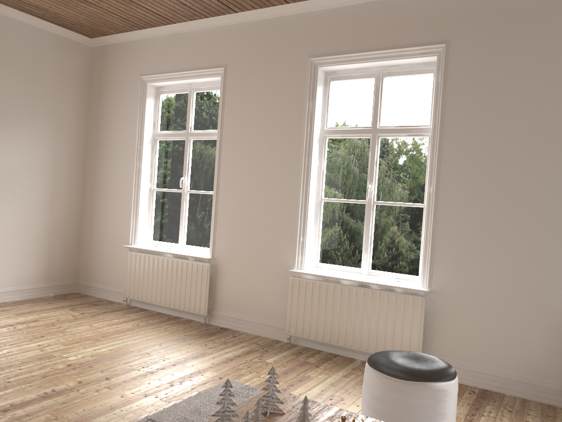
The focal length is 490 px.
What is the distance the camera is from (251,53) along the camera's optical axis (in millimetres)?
4756

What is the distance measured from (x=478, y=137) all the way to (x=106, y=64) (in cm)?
435

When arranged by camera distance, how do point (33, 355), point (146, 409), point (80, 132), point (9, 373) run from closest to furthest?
point (146, 409)
point (9, 373)
point (33, 355)
point (80, 132)

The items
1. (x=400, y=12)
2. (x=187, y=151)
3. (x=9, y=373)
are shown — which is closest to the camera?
(x=9, y=373)

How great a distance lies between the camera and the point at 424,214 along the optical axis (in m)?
4.05

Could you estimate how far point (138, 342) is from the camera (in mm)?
4136

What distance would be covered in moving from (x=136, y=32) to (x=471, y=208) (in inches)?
161

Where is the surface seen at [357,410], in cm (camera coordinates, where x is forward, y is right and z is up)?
(305, 48, -125)

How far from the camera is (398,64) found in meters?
4.15

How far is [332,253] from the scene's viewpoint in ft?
14.7

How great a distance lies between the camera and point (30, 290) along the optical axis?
5493mm

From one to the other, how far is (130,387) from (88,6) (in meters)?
3.73

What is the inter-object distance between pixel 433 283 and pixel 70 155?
4.40 metres

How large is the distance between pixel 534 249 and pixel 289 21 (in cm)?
288

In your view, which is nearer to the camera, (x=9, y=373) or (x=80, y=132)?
(x=9, y=373)

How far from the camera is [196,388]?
3232mm

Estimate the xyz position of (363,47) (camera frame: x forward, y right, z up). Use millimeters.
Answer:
(4157, 705, 1395)

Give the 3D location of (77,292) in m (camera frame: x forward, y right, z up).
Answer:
(5.98, -2.50, -1.00)

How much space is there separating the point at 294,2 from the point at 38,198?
353 centimetres

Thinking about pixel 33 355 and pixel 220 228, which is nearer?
pixel 33 355

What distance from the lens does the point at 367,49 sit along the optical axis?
4136 mm

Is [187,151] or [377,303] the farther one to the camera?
[187,151]

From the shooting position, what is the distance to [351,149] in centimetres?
442
